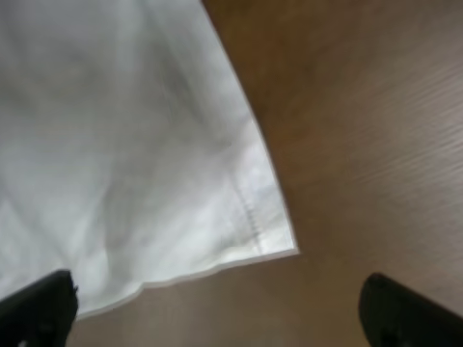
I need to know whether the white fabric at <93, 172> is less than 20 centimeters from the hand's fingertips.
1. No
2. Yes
2. Yes
